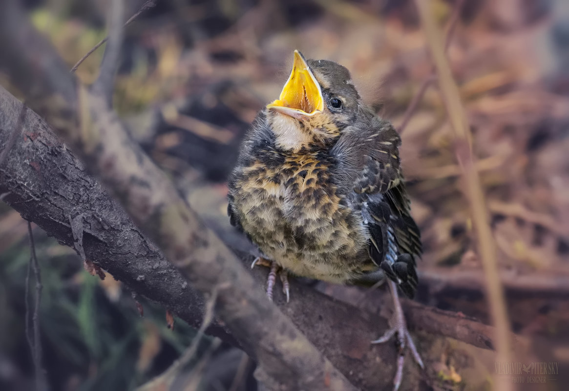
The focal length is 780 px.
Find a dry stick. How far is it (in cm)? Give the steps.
Position in the image: (193, 244)
Edges: (79, 88), (315, 389)
Span in pixels = √((315 − 79)² + (389 − 88)²) = 382 px
Physical span ≈ 16.0 cm
Distance from the camera = focal length × physical span ÷ span in pixels = 780 × 16.0 ÷ 382 = 32.7 cm
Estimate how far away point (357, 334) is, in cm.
47.5
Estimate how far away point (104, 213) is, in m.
0.380
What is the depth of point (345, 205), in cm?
44.1
